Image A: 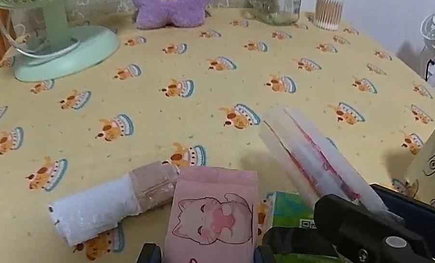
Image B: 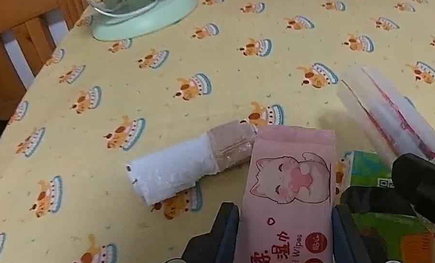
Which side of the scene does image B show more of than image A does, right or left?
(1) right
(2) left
(2)
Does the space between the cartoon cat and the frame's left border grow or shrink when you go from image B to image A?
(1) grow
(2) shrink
(2)
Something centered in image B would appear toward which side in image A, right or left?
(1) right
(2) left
(2)
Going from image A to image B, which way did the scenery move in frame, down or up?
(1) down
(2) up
(2)
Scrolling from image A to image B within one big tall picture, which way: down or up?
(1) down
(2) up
(1)
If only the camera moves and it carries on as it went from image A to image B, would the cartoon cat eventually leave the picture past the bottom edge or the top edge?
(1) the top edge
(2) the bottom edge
(1)
